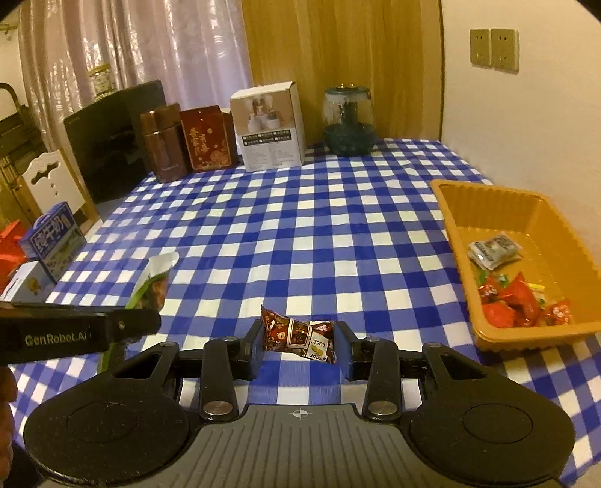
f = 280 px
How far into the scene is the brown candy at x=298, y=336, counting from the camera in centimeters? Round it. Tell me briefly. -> Somewhere near 14 centimetres.
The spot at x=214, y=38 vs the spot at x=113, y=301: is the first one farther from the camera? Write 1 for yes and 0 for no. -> 1
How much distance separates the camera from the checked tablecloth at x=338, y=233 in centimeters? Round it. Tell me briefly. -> Roughly 40 centimetres.
